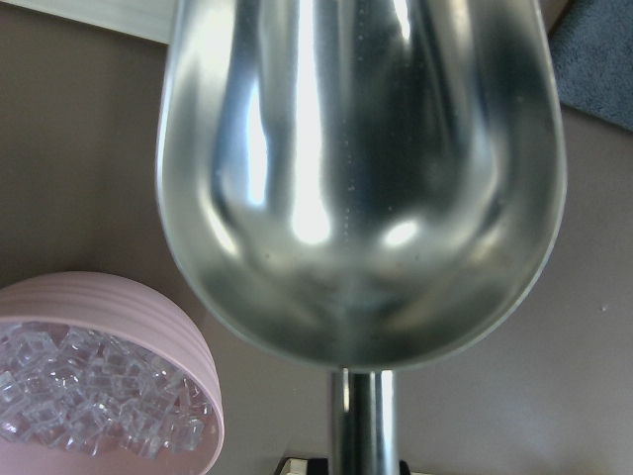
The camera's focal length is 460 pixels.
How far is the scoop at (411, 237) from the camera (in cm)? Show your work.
Actual span ≈ 13.6 cm
Edge pixels: (166, 237), (556, 237)
Span in pixels = 556 - 166 = 390 px
Distance = focal length * actual span / span in pixels = 460 * 13.6 / 390 = 16.0 cm
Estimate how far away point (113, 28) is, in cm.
25.6
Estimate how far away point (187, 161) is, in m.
0.165
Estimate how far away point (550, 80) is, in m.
0.186
